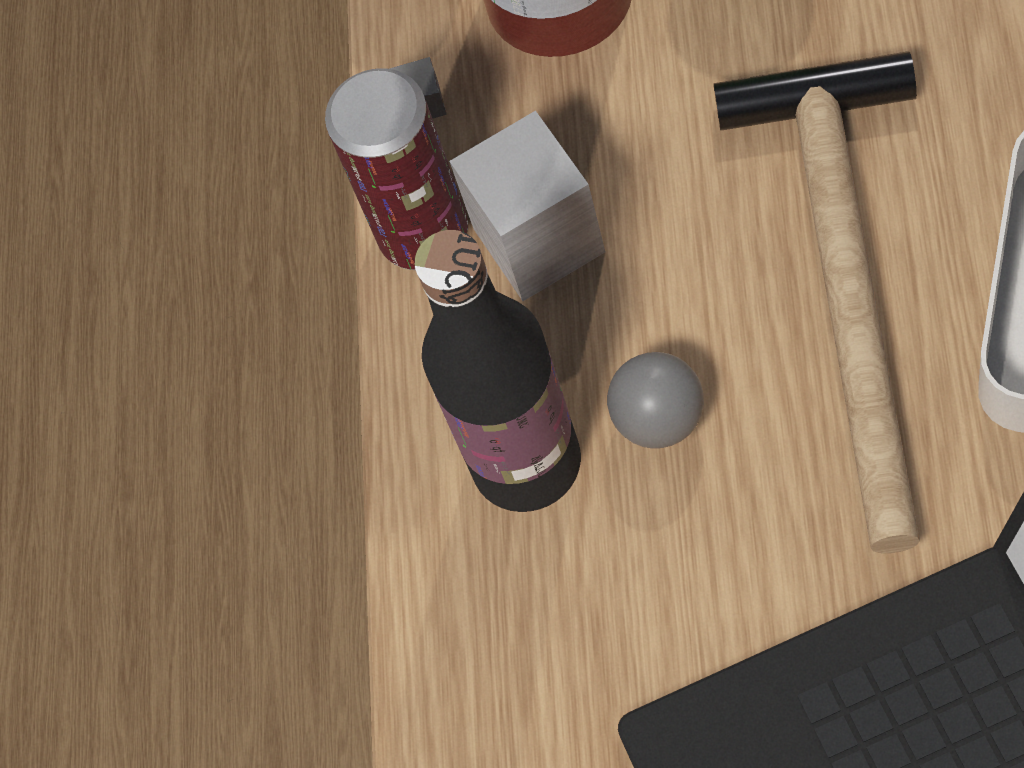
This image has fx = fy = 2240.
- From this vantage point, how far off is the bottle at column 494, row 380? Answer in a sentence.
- The depth is 105.2 centimetres.
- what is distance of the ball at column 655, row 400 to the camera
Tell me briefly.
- Estimated at 114.9 centimetres.
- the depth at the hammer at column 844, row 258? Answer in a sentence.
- That's 119.2 centimetres.
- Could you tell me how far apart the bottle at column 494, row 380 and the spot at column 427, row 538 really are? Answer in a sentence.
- I'd say 16.5 centimetres.
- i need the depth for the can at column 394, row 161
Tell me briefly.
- Around 114.8 centimetres.
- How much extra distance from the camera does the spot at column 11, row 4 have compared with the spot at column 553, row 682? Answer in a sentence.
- I'd say 123.9 centimetres.
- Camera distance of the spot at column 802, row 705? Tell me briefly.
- 110.7 centimetres or so.
